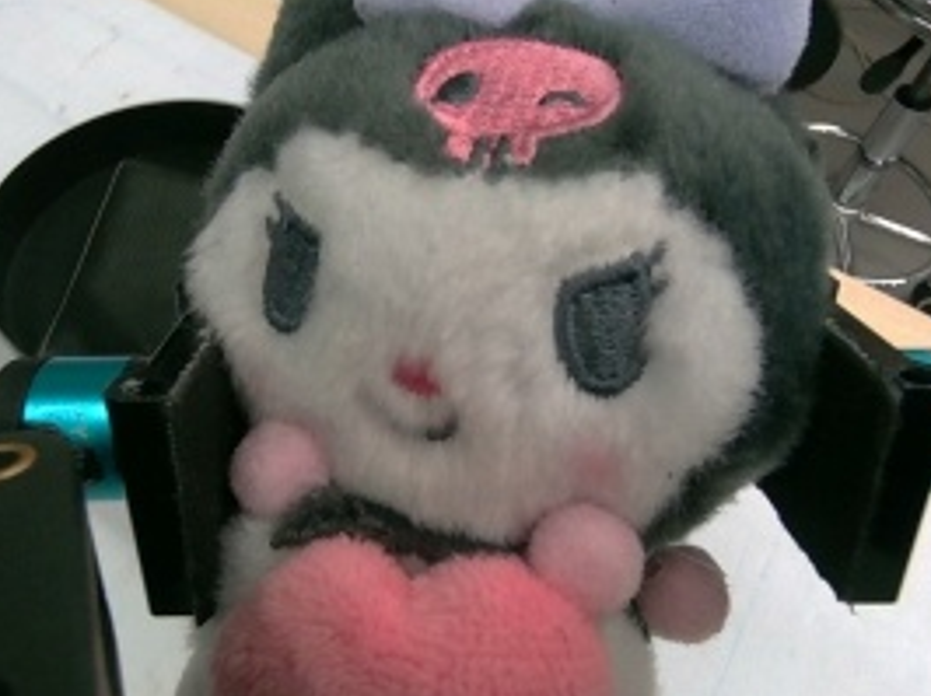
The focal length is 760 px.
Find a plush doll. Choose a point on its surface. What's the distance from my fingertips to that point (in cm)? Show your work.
Where the fingertips would meet: pixel (496, 393), depth ≈ 11.2 cm
Plush doll: pixel (505, 281), depth ≈ 7.2 cm
Forward = object depth − fingertip depth = 7.2 − 11.2 = -4.0 cm
Right of the fingertips ≈ -0.2 cm
Down from the fingertips ≈ -1.3 cm
Distance = √(forward² + right² + down²) = √((-4.0)² + (-0.2)² + (-1.3)²) = 4.2 cm
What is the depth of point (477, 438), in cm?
7.5
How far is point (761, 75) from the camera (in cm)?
7.8
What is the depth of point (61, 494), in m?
0.065
